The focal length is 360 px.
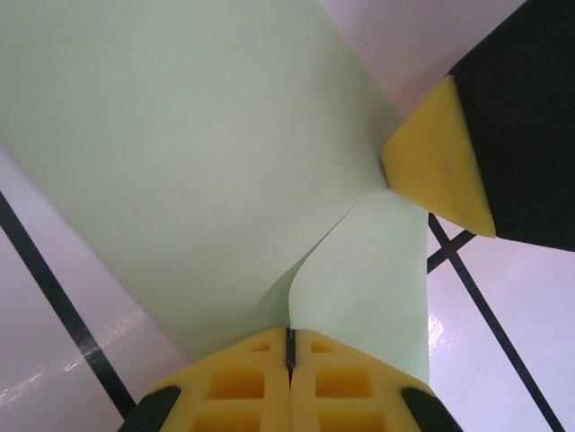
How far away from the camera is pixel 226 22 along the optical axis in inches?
4.10

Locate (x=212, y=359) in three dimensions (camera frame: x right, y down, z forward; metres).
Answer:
(-0.015, 0.030, 0.074)

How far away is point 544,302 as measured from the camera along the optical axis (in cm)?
12.0

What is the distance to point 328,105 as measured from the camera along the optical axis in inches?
4.29

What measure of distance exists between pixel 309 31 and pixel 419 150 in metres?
0.055

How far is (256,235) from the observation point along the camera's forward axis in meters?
0.098

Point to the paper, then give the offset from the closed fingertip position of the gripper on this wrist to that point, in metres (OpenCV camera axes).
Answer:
[180,136], offset (-0.030, -0.056, 0.003)

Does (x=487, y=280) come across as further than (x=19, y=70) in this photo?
Yes

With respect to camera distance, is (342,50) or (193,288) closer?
(193,288)

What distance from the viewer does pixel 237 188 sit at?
0.324 ft

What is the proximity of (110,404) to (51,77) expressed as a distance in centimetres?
8.3

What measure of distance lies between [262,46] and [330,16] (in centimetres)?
2.6

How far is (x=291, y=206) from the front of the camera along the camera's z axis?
0.102 m

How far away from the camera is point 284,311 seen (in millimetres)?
97

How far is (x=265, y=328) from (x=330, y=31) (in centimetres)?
9.2

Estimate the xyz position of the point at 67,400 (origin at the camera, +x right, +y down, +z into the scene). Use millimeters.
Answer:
(-51, 43, 82)

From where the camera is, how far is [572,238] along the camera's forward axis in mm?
63
